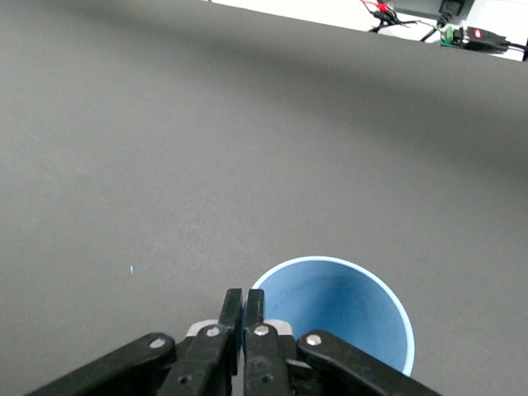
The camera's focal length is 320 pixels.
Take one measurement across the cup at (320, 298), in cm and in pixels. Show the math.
Real size ≈ 7.4 cm
Edges: (260, 278), (411, 330)
Size in the image = √((411 - 260)² + (330 - 278)²) = 160 px
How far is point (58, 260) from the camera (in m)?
0.348
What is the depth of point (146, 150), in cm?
41.8
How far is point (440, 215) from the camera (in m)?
0.328
